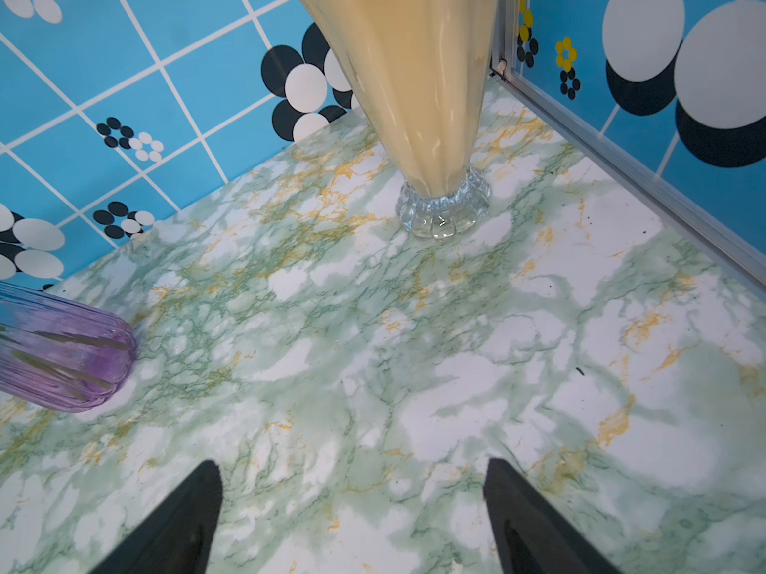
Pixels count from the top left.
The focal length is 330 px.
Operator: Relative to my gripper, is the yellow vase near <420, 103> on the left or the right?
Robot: right
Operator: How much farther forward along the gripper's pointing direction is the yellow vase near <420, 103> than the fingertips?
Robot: 181 mm
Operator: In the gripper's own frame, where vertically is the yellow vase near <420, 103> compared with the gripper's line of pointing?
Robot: 93 mm up
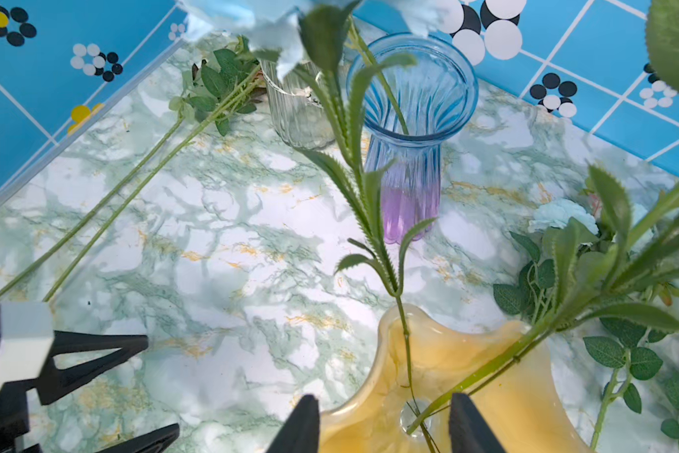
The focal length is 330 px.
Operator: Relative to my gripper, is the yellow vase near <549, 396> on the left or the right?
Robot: right
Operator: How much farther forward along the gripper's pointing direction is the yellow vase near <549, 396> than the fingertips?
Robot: 60 mm
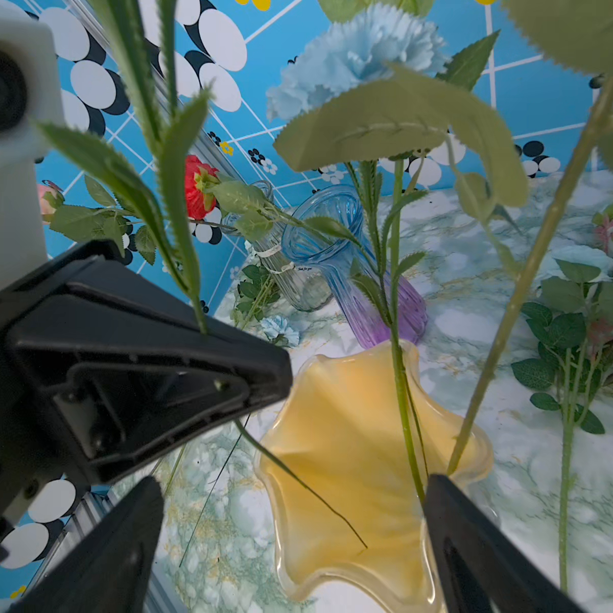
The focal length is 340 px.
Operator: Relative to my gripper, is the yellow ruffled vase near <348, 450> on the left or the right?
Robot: right
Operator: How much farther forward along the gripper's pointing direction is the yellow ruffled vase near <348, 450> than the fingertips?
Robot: 128 mm
